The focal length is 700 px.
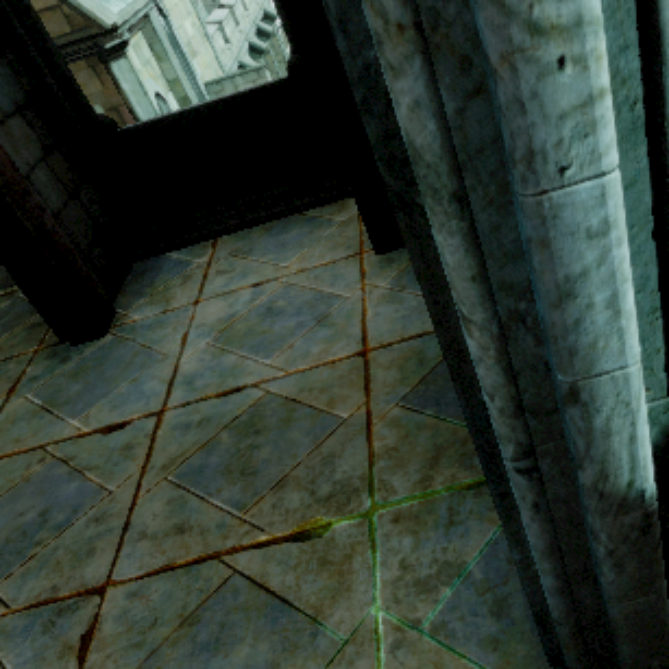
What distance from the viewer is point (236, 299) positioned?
503 cm

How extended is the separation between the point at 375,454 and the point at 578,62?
8.24 ft

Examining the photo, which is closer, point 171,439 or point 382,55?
point 382,55

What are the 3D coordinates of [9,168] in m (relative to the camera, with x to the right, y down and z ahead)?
(-1.92, -0.97, 4.88)

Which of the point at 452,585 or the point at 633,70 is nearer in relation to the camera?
the point at 633,70

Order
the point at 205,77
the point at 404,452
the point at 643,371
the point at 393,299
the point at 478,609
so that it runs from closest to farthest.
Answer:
the point at 643,371, the point at 478,609, the point at 404,452, the point at 393,299, the point at 205,77

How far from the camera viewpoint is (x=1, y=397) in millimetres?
5033

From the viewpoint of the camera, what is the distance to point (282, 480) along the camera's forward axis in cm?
331

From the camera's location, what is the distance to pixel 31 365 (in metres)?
5.28

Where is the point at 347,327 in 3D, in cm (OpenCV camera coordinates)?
(10, -2, 421)

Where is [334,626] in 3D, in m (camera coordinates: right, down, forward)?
(0.01, 1.08, 2.53)

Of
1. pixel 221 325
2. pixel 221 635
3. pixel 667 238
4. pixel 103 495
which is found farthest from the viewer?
pixel 221 325

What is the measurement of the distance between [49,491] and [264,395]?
120 centimetres

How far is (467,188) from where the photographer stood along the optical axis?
108 cm

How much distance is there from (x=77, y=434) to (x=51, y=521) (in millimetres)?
694

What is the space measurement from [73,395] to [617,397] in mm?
4124

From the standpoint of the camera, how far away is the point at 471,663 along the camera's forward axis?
2186mm

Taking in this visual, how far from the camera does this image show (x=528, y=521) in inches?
57.5

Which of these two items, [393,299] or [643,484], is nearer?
[643,484]

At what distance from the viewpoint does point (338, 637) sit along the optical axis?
2483mm

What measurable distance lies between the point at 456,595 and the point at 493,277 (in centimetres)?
165

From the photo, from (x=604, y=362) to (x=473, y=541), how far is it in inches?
65.4

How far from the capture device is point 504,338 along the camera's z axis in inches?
47.8
